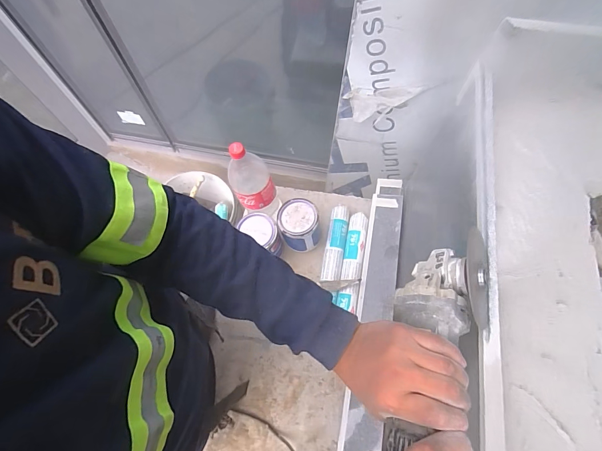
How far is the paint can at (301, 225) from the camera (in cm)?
83.2
